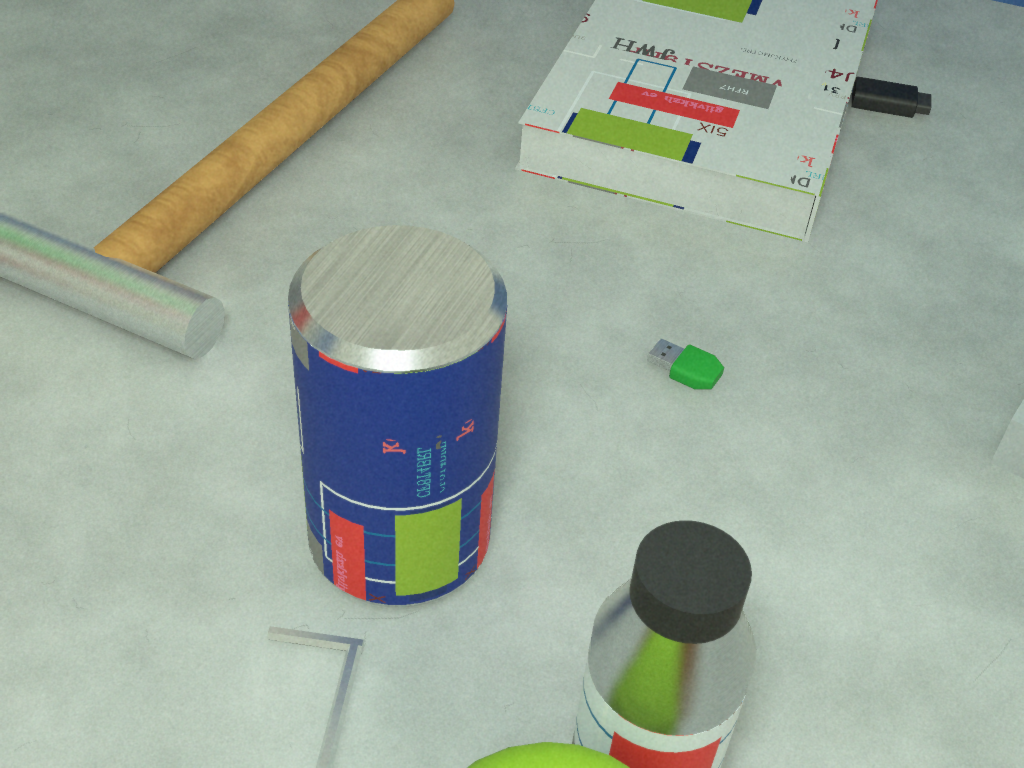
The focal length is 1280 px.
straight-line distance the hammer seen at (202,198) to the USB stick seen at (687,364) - 0.227 m
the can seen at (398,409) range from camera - 0.376 m
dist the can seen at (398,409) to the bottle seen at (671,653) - 0.107 m
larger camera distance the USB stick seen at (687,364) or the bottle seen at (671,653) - the USB stick
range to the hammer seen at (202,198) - 0.573 m
